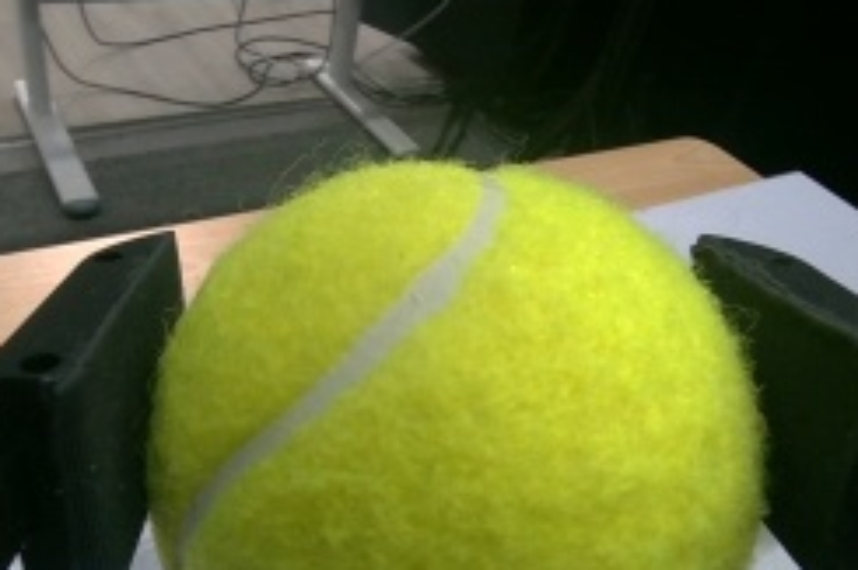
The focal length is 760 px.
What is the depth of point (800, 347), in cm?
8.9
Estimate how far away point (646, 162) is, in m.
0.66
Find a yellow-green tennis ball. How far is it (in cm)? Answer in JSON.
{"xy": [453, 445], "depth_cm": 6.9}
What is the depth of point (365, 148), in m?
1.93
